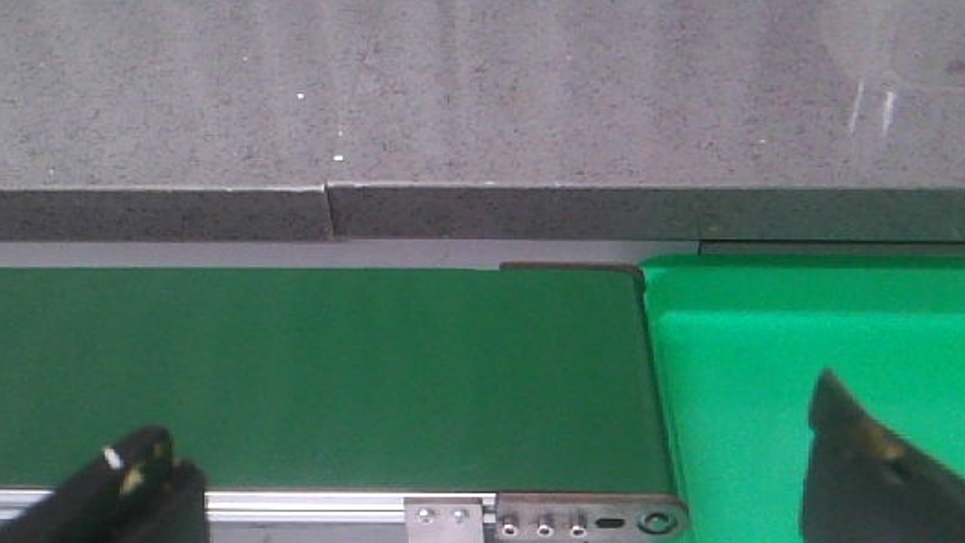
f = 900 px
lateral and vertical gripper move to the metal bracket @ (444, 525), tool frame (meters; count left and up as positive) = +0.019, -0.184
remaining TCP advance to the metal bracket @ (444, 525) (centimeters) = 22.6
